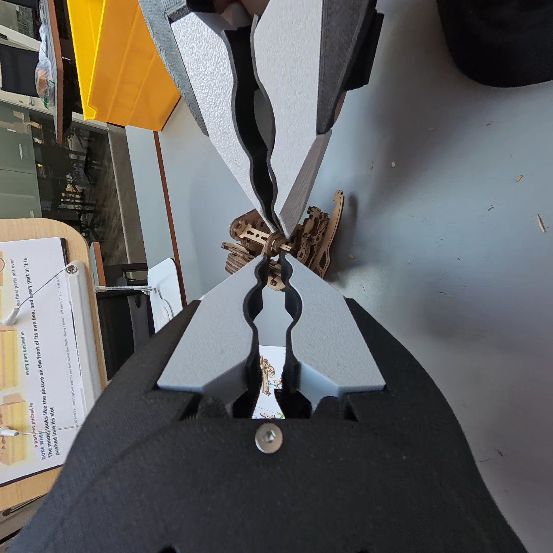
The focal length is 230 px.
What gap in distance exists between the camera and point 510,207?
11.3 cm

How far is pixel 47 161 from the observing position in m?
3.40

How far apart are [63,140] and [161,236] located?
496.3 centimetres

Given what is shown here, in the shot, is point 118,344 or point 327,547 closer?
point 327,547

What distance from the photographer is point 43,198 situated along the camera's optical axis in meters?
3.43

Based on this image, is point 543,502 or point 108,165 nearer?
point 543,502

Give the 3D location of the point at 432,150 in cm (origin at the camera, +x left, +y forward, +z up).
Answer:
(-8.9, 13.3, 7.2)

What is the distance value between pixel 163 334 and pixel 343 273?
0.14m

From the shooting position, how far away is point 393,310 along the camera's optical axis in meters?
0.16

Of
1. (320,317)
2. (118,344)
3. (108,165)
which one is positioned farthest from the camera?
(108,165)

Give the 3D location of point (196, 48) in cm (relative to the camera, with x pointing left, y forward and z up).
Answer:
(3.2, 9.3, 9.1)

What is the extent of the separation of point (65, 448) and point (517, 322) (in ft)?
1.49

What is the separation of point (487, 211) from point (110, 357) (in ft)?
4.62

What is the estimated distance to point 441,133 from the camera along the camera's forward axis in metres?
0.13

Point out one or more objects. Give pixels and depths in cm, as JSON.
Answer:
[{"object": "yellow bin", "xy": [125, 60], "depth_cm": 26.4}, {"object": "grey table", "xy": [434, 299], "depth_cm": 13.9}, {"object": "half-built wooden model", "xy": [317, 239], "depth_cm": 16.6}, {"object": "printed sheet", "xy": [39, 344], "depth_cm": 28.9}, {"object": "small round wooden wheel", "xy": [274, 243], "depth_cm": 14.4}]

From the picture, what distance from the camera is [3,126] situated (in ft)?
9.94

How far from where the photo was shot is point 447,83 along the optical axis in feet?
0.41

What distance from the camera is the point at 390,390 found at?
6.3 centimetres
